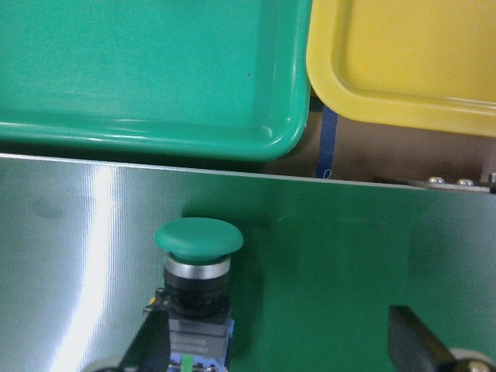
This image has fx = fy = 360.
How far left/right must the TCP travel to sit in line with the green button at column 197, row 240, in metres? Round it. left: 0.03
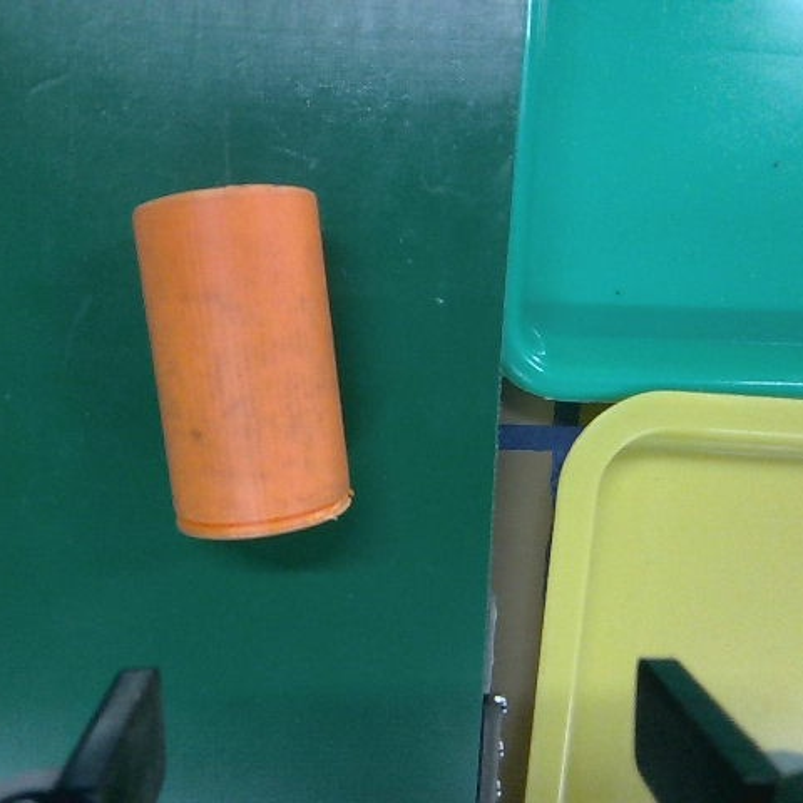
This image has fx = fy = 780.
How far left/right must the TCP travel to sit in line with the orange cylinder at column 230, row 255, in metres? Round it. left: 0.04
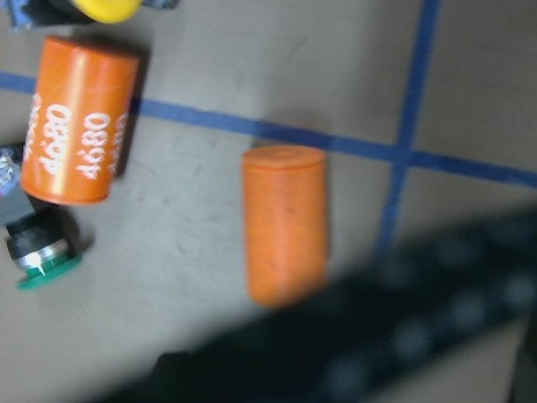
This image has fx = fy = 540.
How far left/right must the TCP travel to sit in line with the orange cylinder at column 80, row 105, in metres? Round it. left: 0.13
